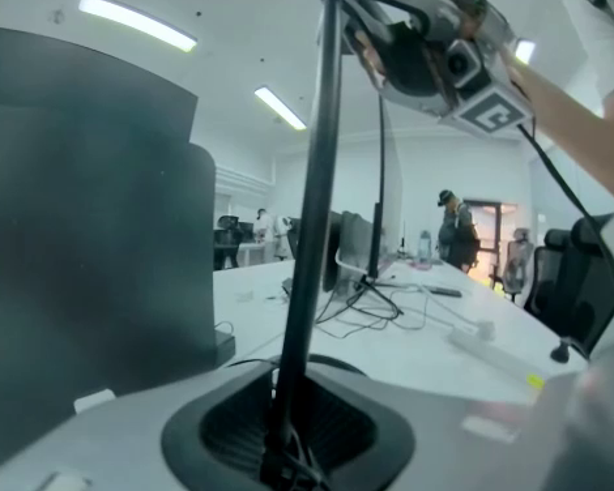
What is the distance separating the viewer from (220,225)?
8.140ft

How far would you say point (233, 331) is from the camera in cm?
31.9

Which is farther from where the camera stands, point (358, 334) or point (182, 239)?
point (358, 334)

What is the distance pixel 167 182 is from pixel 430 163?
167.22 inches

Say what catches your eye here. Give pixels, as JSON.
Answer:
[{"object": "dark monitor", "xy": [26, 255]}]

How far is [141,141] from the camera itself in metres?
0.113

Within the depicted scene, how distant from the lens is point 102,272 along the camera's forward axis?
0.298ft

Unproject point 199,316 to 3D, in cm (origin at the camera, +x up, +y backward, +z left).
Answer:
(-6.7, -16.2, 10.2)

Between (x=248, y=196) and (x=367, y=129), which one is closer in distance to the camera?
(x=367, y=129)

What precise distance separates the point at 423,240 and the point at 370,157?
124.06 inches

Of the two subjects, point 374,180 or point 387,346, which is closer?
point 387,346

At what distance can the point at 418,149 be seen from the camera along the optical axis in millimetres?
3424

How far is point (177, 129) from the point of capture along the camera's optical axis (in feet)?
0.999

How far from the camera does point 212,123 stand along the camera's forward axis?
3376 mm

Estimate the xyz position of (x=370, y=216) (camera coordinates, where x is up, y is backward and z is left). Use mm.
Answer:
(582, -3850, -1233)

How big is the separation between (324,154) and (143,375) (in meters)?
0.204

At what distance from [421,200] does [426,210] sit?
0.682 feet

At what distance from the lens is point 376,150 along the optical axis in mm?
3792
